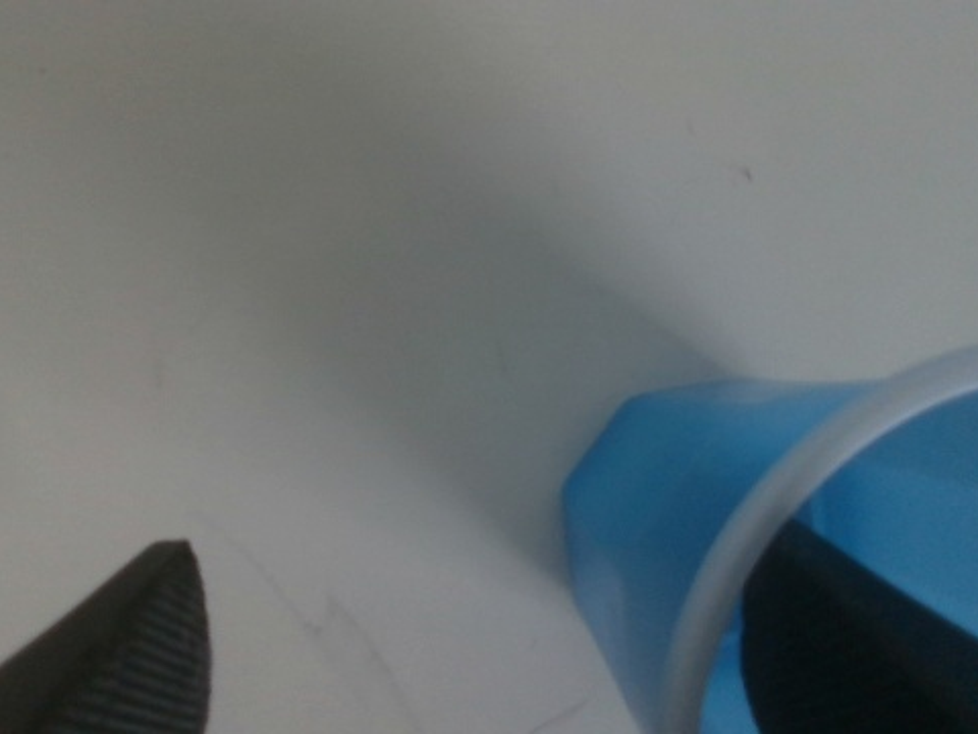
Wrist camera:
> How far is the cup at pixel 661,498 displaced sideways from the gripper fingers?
Right by 29 mm
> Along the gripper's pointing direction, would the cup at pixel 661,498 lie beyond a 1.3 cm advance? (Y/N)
Y
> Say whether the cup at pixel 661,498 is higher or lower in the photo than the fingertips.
Higher
